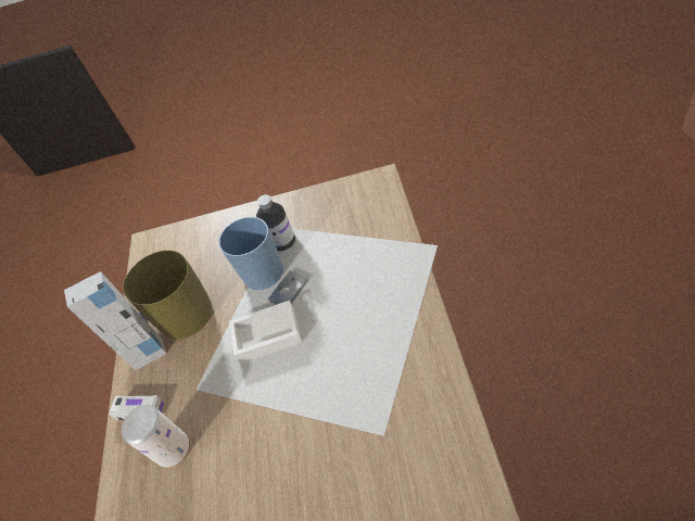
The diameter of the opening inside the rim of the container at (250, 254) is 10.0 centimetres.
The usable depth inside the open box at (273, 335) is 2.4 centimetres.
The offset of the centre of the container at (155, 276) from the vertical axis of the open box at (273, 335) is 20.4 centimetres.
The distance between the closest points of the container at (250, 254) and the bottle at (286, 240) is 1.3 centimetres.
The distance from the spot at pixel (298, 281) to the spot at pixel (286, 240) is 11.1 centimetres.
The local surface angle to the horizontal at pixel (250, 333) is 0 deg.
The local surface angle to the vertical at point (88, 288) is 89 deg.
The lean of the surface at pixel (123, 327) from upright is 0 deg.
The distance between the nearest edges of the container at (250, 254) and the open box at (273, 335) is 7.4 centimetres.
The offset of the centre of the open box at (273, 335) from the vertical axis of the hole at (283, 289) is 10.7 centimetres.
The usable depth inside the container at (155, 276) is 13.1 centimetres.
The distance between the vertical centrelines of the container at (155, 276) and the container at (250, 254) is 18.6 centimetres.
